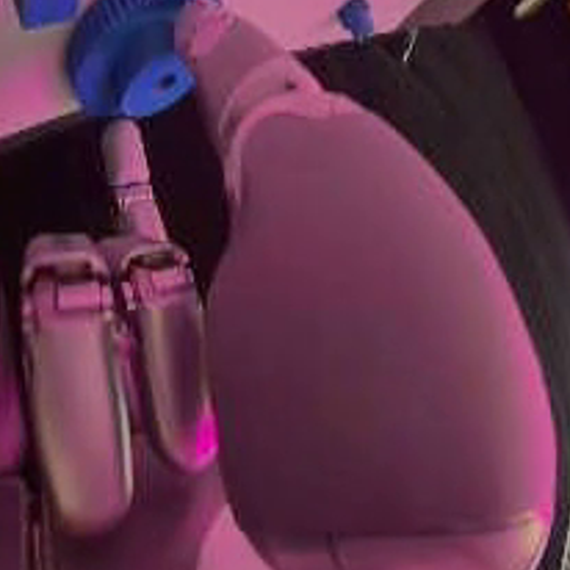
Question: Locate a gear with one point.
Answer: (139, 37)

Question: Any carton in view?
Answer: nope

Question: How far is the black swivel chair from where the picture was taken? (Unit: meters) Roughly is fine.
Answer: I can't find the black swivel chair in this picture.

